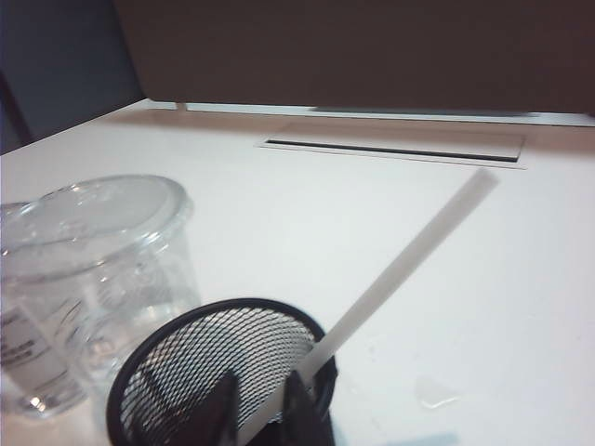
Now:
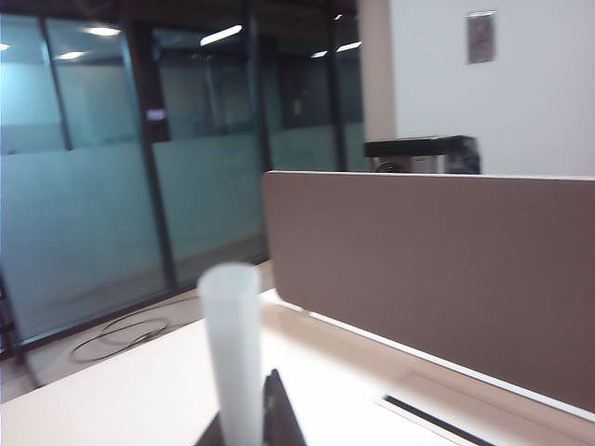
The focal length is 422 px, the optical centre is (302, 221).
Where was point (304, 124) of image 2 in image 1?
out of view
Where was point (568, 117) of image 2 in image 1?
out of view
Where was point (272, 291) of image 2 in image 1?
[145, 100]
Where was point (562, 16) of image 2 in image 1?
out of view
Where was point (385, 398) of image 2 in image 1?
[268, 142]
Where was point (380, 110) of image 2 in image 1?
out of view
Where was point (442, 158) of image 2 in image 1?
out of view
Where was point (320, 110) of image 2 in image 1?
out of view
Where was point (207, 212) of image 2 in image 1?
[57, 73]
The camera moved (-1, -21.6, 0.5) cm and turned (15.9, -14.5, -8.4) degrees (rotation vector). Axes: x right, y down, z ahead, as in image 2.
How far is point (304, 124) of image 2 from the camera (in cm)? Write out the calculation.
In image 1: out of view, so can't triangulate
Estimated depth ~ 369.1 cm
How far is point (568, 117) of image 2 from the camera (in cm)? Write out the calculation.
In image 1: out of view, so can't triangulate
Estimated depth ~ 189.2 cm
